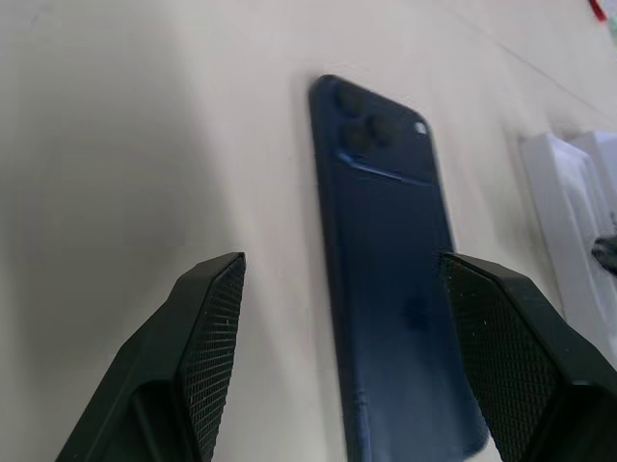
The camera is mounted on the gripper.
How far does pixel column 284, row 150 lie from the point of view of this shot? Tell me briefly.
Somewhere near 14cm.
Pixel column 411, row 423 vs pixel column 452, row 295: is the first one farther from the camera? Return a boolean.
True
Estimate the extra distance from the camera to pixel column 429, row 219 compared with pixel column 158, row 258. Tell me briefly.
Looks like 8cm.
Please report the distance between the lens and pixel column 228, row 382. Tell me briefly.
Estimated at 8cm.
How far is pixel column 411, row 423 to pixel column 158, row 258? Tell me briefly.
11cm
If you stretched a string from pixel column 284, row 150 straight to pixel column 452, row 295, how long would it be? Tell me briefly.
Estimated: 8cm.
